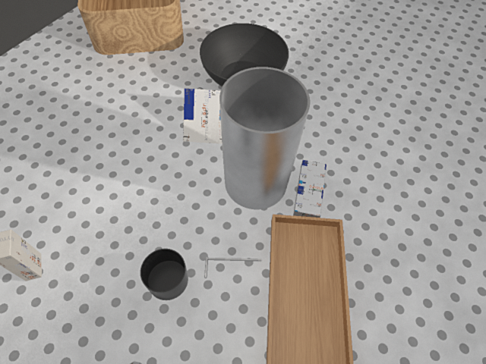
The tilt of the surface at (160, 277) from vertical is 90 deg.
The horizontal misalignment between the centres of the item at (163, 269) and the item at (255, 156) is 19 cm.
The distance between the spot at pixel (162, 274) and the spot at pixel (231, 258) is 9 cm.
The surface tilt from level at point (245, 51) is 49 deg.
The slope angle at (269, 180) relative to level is 89 deg.
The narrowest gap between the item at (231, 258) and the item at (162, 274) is 2 cm.
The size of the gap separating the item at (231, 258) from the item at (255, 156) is 8 cm.
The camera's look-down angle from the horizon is 58 deg.
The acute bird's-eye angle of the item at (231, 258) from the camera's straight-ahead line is 88 deg.
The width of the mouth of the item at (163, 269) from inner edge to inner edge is 5 cm.
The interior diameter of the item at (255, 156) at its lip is 10 cm.
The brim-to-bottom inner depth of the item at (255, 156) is 17 cm.
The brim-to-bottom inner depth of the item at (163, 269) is 4 cm.
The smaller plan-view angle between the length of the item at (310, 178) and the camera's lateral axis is 78 deg.
